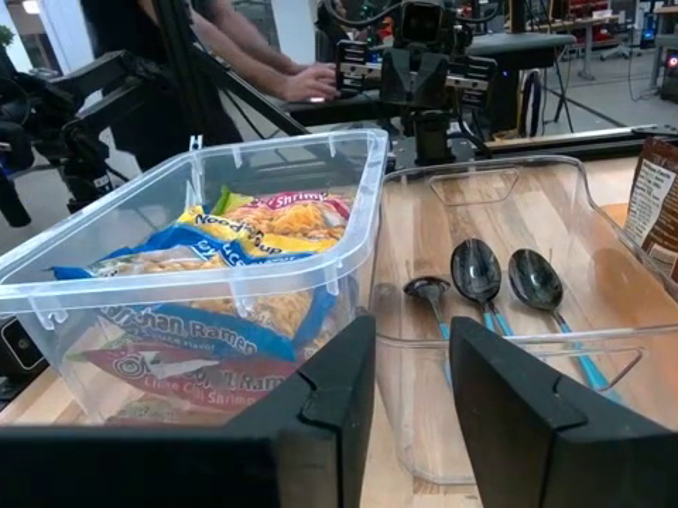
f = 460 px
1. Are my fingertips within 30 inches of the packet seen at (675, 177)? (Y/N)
Y
